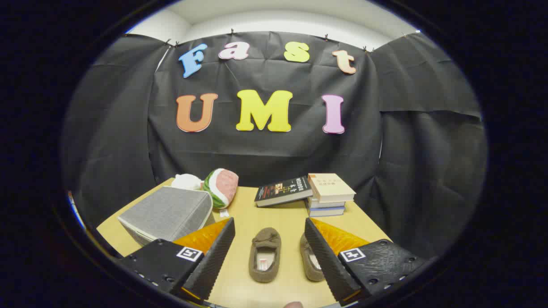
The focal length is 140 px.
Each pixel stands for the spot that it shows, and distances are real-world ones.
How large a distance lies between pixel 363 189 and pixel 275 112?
95.2cm

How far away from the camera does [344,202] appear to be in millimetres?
527

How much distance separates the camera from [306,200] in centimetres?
61.3

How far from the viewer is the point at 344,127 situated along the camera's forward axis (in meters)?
0.908

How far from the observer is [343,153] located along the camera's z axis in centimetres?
94.5

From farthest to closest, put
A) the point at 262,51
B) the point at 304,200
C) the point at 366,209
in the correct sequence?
the point at 366,209
the point at 262,51
the point at 304,200

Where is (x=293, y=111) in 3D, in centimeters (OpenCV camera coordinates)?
(12.7, -31.3, 89.5)

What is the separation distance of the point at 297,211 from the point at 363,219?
307 millimetres

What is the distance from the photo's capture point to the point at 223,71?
2.688 feet

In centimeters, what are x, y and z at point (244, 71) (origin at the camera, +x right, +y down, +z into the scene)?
(-20.9, -65.3, 82.4)

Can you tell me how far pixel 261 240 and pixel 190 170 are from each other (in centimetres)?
82.3

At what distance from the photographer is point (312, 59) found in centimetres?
81.6

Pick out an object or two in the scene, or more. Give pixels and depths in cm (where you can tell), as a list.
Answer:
- white wall (272,26)
- pale ceiling (272,4)
- light wooden table (272,218): 52.1 cm

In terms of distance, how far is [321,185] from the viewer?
23.46 inches

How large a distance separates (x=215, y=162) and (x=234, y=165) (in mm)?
131

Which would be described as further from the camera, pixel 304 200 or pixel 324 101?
pixel 324 101

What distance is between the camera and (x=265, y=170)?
93.8 centimetres

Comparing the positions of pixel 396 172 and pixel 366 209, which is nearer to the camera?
pixel 396 172
